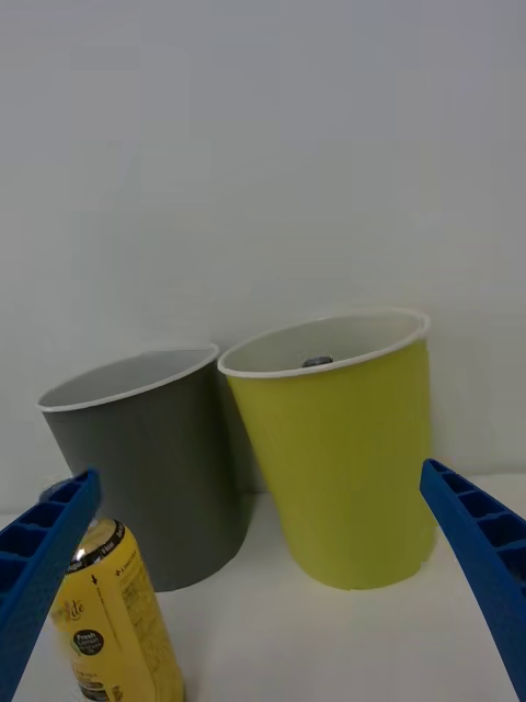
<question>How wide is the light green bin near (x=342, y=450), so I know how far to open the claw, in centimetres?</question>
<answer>around 16.5 centimetres</answer>
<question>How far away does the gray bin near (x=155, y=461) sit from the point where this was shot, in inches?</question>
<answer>around 16.1 inches</answer>
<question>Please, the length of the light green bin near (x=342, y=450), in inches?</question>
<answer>around 10.9 inches</answer>
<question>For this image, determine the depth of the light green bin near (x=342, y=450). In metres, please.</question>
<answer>around 0.354 metres</answer>
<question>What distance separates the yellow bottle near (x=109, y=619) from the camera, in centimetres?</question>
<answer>around 26.4 centimetres</answer>
